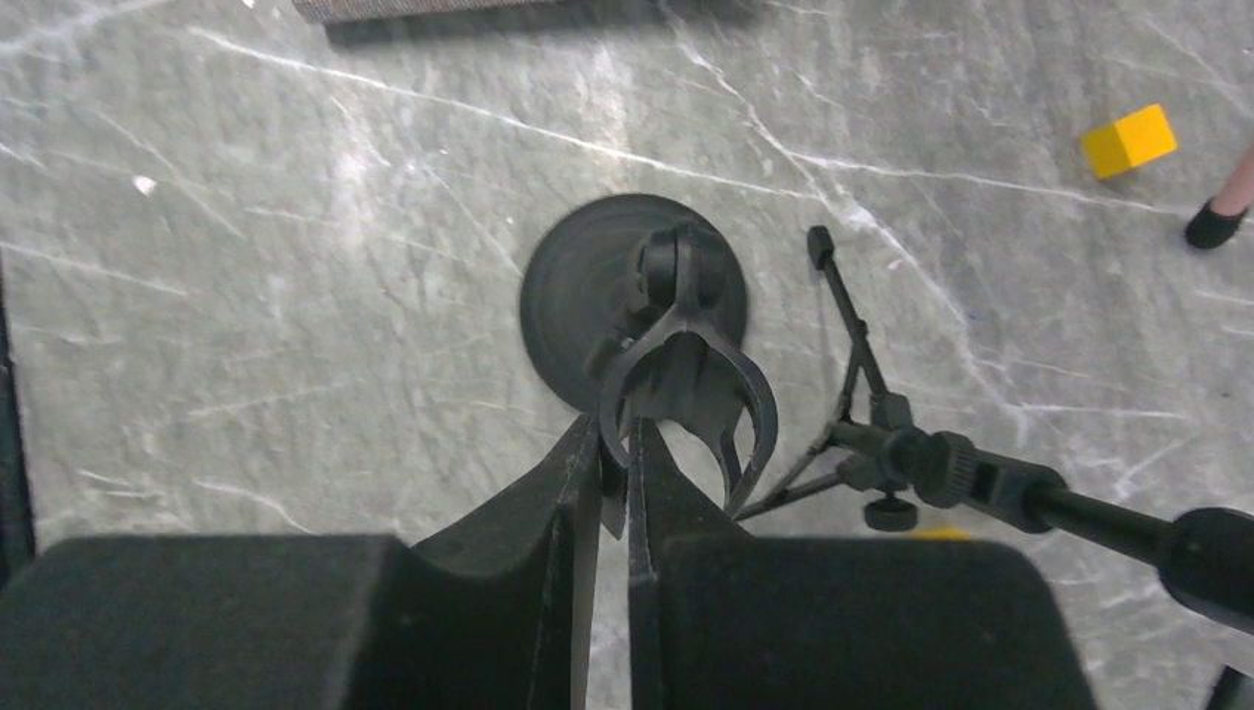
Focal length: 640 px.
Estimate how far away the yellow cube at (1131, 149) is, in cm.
32.7
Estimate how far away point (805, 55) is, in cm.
33.6
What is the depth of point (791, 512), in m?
0.34
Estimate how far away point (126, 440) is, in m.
0.32
